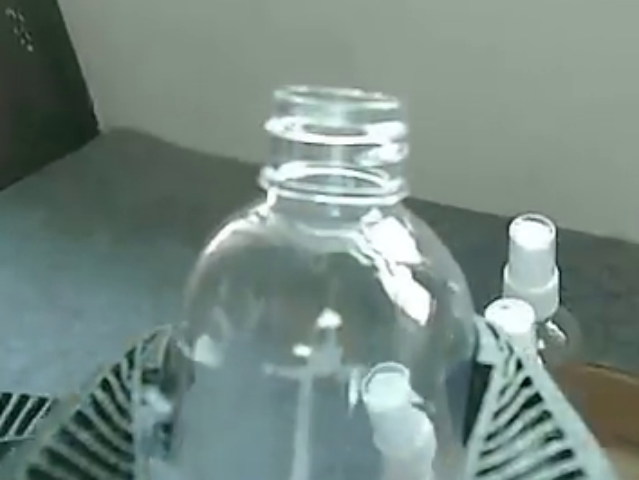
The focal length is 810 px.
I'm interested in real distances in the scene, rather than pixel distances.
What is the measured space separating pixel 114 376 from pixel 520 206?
491 millimetres

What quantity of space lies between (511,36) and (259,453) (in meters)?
0.440

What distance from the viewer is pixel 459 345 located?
115 mm

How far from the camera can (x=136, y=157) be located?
763 mm

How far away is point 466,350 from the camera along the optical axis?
11.6 cm

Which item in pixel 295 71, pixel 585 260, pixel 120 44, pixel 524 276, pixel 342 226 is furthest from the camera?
pixel 120 44

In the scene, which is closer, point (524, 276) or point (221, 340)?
point (221, 340)

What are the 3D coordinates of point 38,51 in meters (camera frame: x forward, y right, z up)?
(0.767, -0.264, 0.178)

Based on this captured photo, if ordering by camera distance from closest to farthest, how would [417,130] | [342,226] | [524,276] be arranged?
[342,226] < [524,276] < [417,130]

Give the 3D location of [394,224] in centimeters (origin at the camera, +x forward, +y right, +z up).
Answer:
(11.3, 1.0, 0.2)

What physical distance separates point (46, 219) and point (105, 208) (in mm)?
51

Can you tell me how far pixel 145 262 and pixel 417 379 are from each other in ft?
1.710

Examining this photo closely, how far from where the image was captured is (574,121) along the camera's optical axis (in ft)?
1.667

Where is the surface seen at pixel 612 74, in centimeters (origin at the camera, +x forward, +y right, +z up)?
(47.6, 17.5, 9.9)

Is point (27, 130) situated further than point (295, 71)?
Yes

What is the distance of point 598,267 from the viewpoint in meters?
0.511

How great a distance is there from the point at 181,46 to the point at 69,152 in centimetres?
19.4

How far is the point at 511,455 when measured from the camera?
96mm

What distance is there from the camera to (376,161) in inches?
4.40

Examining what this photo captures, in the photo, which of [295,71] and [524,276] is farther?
[295,71]

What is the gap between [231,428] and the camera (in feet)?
0.370

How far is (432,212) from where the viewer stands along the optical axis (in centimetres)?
59.7

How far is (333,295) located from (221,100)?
61.9cm
